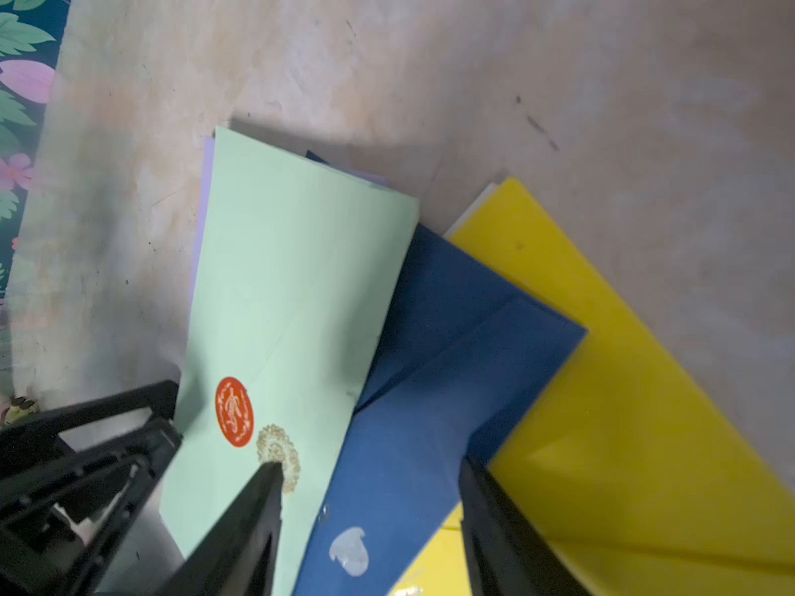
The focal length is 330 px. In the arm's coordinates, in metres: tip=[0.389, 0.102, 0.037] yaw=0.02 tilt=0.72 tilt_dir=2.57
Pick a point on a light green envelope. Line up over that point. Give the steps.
Light green envelope: pixel (307, 232)
Spot straight below the gripper: (386, 458)
Offset right in the image ≈ -0.030 m
Offset up in the image ≈ 0.068 m
Image right, in the arm's axes = (cos(yaw), sin(yaw)) = (cos(0.02), sin(0.02)) = (1.000, 0.020)
Image up, in the arm's axes = (-sin(yaw), cos(yaw)) = (-0.020, 1.000)
Move = offset right × image right + offset up × image up = -0.030 × (1.000, 0.020) + 0.068 × (-0.020, 1.000) = (-0.031, 0.067) m
Goal = tip + move = (0.389, 0.102) + (-0.031, 0.067) = (0.358, 0.169) m
Distance to move = √((-0.031)² + 0.067²) = 0.074 m
Lined up before the move (within 0.02 m)? 0.074 ≥ 0.02, so no
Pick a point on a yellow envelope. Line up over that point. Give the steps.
Yellow envelope: pixel (659, 505)
Spot straight below the gripper: (386, 458)
Offset right in the image ≈ 0.066 m
Offset up in the image ≈ 0.005 m (as if seen from straight overhead; perspective puts the point's pixel below the landing spot)
Image right, in the arm's axes = (cos(yaw), sin(yaw)) = (cos(0.02), sin(0.02)) = (1.000, 0.020)
Image up, in the arm's axes = (-sin(yaw), cos(yaw)) = (-0.020, 1.000)
Move = offset right × image right + offset up × image up = 0.066 × (1.000, 0.020) + 0.005 × (-0.020, 1.000) = (0.066, 0.006) m
Goal = tip + move = (0.389, 0.102) + (0.066, 0.006) = (0.455, 0.108) m
Distance to move = √(0.066² + 0.006²) = 0.066 m
Lined up before the move (within 0.02 m)? 0.066 ≥ 0.02, so no
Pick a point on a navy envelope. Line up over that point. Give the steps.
Navy envelope: pixel (476, 346)
Spot straight below the gripper: (386, 458)
Offset right in the image ≈ 0.026 m
Offset up in the image ≈ 0.036 m
Image right, in the arm's axes = (cos(yaw), sin(yaw)) = (cos(0.02), sin(0.02)) = (1.000, 0.020)
Image up, in the arm's axes = (-sin(yaw), cos(yaw)) = (-0.020, 1.000)
Move = offset right × image right + offset up × image up = 0.026 × (1.000, 0.020) + 0.036 × (-0.020, 1.000) = (0.025, 0.037) m
Goal = tip + move = (0.389, 0.102) + (0.025, 0.037) = (0.414, 0.139) m
Distance to move = √(0.025² + 0.037²) = 0.045 m
Lined up before the move (within 0.02 m)? 0.045 ≥ 0.02, so no
